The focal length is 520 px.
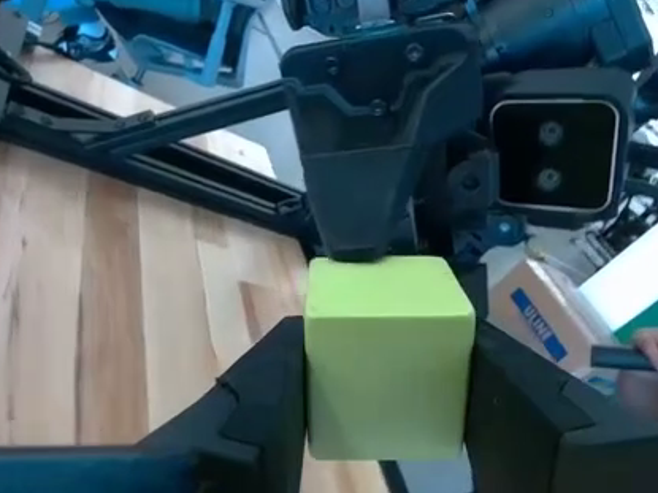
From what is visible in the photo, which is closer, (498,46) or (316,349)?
(316,349)

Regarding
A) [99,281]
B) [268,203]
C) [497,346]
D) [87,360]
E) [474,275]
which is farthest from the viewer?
[268,203]

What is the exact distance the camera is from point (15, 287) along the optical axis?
1.037 feet

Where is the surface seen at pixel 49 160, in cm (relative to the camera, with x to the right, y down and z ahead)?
(-22.7, -7.0, 41.9)

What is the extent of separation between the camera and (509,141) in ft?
0.60

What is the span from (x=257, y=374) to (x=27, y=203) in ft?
1.19

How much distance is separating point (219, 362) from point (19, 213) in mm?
176

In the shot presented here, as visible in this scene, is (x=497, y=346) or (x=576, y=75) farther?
(x=576, y=75)

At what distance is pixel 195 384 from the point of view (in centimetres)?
34.7

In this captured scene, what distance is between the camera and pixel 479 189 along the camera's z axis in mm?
176

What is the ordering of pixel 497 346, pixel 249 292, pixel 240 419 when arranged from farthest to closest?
1. pixel 249 292
2. pixel 497 346
3. pixel 240 419

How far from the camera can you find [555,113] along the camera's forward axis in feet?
0.58

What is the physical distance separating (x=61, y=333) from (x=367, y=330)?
0.28 metres

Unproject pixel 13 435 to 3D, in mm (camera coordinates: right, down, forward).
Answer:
(-159, 95, 256)

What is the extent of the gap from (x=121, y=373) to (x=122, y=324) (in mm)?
40

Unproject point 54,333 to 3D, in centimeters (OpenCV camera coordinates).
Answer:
(-16.6, 5.3, 31.0)

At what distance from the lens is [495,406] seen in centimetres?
7.8

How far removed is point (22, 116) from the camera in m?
0.40

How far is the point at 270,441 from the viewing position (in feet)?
0.21

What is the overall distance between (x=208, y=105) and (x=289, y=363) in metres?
0.40

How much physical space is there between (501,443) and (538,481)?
0.01 metres

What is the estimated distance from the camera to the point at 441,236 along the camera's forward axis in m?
0.18

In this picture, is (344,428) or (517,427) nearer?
(517,427)
